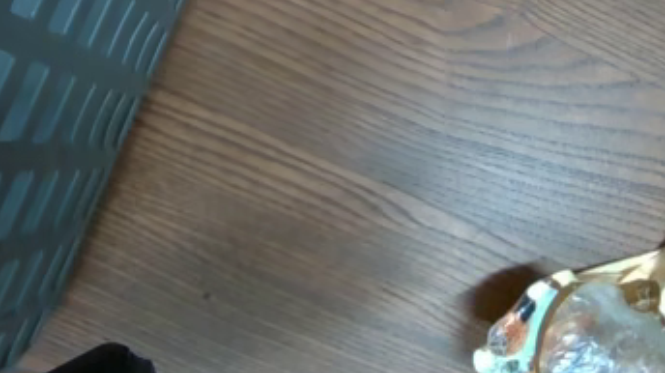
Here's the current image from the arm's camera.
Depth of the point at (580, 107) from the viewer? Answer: About 36.3 cm
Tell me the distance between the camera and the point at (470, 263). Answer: About 36.7 cm
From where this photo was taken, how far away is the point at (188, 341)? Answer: About 37.6 cm
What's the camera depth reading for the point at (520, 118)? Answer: About 36.5 cm
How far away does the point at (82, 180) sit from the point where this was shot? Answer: About 32.3 cm
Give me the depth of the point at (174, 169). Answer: About 37.5 cm
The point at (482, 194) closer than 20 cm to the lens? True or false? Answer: False
